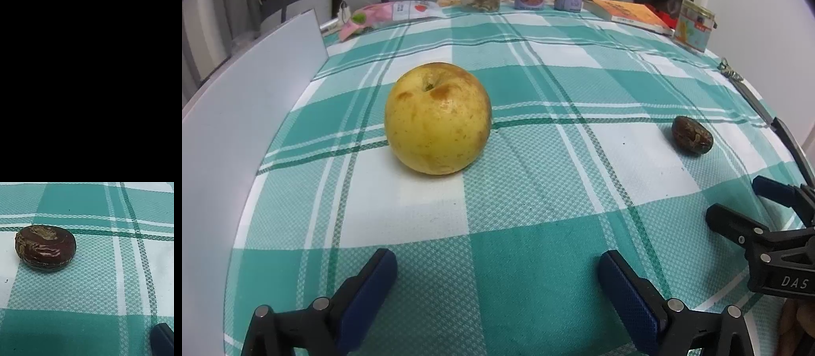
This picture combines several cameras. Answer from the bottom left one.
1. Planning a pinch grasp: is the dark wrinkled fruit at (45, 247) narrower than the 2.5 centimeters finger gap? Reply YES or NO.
NO
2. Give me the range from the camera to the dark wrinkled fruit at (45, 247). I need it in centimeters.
I'd say 12.6 centimeters.
